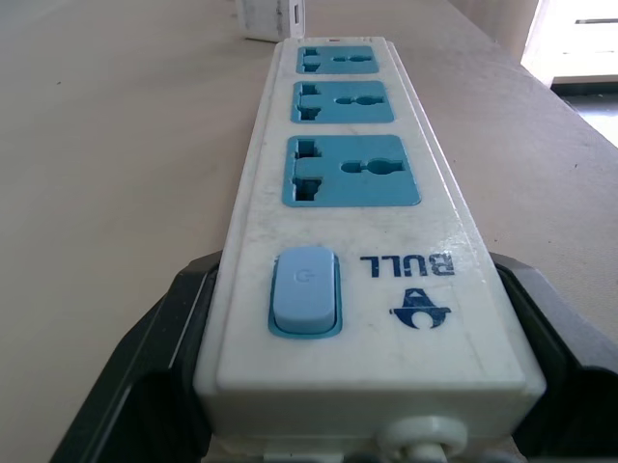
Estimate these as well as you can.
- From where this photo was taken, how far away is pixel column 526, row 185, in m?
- 0.147 m
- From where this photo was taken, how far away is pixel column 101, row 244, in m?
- 0.129 m
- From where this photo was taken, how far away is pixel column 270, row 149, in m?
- 0.107 m
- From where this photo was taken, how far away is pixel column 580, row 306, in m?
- 0.107 m
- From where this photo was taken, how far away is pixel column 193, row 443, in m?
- 0.063 m
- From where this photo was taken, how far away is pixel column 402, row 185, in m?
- 0.090 m
